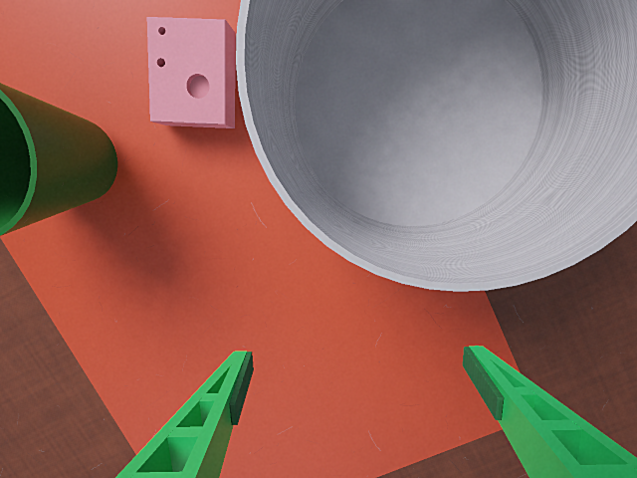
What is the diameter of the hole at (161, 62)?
Roughly 0.5 centimetres

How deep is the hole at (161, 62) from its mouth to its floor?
Roughly 0.9 centimetres

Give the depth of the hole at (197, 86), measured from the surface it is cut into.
Roughly 0.6 centimetres

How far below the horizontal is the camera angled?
Roughly 79 degrees

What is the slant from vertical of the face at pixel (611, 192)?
Roughly 4 degrees

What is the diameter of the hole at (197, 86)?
Roughly 1.4 centimetres

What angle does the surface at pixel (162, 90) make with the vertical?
Roughly 90 degrees

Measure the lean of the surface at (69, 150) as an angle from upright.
Roughly 8 degrees

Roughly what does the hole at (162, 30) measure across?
Roughly 0.5 centimetres

